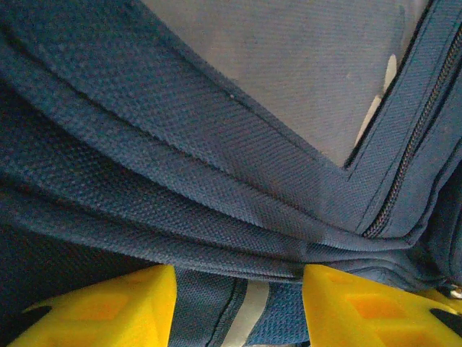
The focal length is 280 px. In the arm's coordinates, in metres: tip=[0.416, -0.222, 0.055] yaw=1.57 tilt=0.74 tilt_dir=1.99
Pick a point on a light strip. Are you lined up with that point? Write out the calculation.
Light strip: at (248, 310)
Spot straight below the gripper: (235, 278)
Gap right in the picture ≈ 0.009 m
Gap up in the picture ≈ -0.017 m
Picture right, in the arm's axes = (cos(yaw), sin(yaw)) = (cos(1.57), sin(1.57)) = (0.001, 1.000)
Picture up, in the arm's axes = (-sin(yaw), cos(yaw)) = (-1.000, 0.001)
Move = gap right * picture right + gap up * picture up = 0.009 * (0.001, 1.000) + (-0.017) * (-1.000, 0.001) = (0.017, 0.009) m
Target = tip + move = (0.416, -0.222) + (0.017, 0.009) = (0.433, -0.213) m
Distance to move = sqrt(0.017^2 + 0.009^2) = 0.019 m
Lined up (within 0.02 m)? 0.019 < 0.02, so yes
